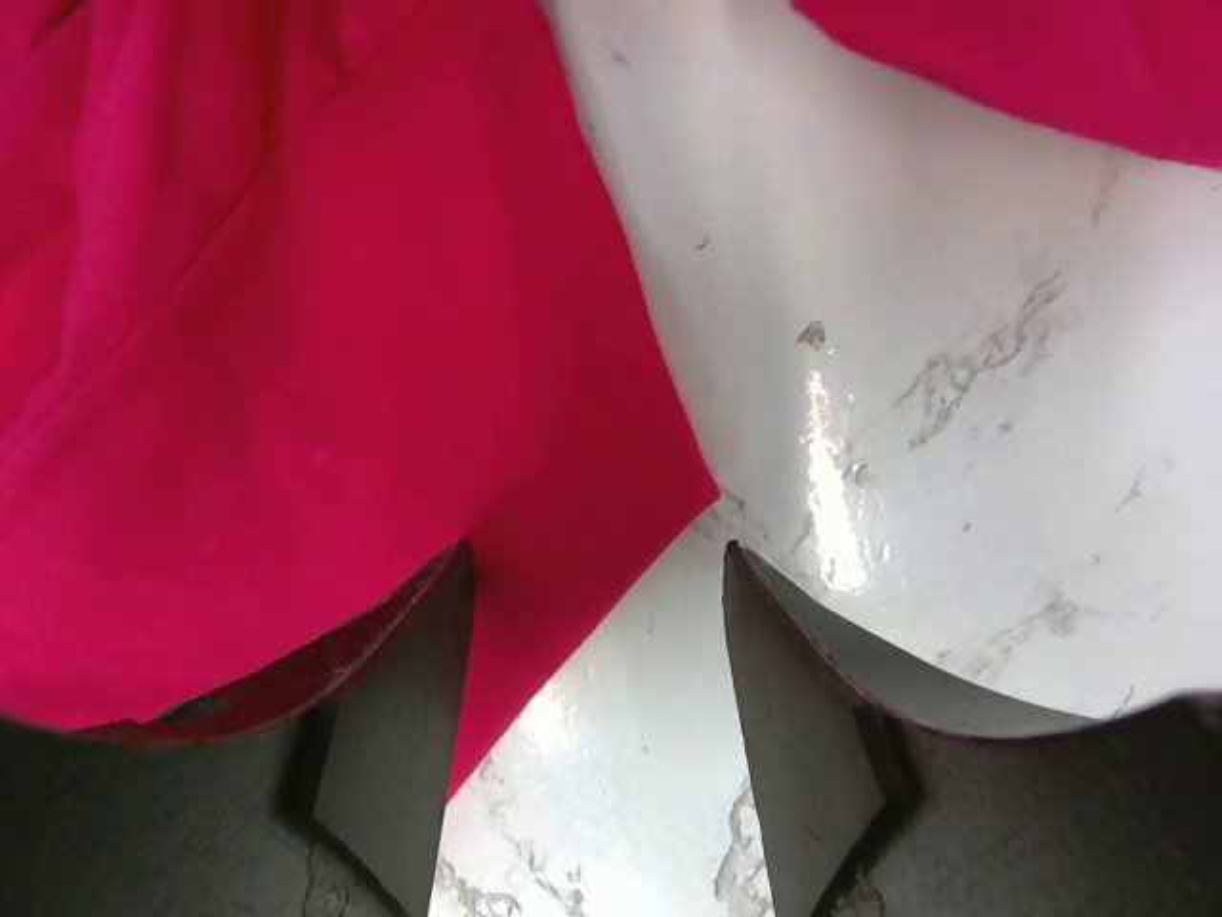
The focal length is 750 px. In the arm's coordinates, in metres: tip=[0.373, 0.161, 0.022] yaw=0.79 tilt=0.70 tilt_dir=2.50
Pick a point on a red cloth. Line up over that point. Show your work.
Red cloth: pixel (325, 323)
Where the gripper would land: (601, 555)
Offset right in the image ~ -0.056 m
Offset up in the image ~ 0.048 m
Image right, in the arm's axes = (cos(yaw), sin(yaw)) = (cos(0.79), sin(0.79)) = (0.704, 0.710)
Image up, in the arm's axes = (-sin(yaw), cos(yaw)) = (-0.710, 0.704)
Move = offset right * image right + offset up * image up = -0.056 * (0.704, 0.710) + 0.048 * (-0.710, 0.704) = (-0.074, -0.006) m
Target = tip + move = (0.373, 0.161) + (-0.074, -0.006) = (0.299, 0.155) m
Length of the move = sqrt((-0.074)**2 + (-0.006)**2) = 0.074 m
Lined up before the move (within 0.02 m)? 0.074 >= 0.02, so no
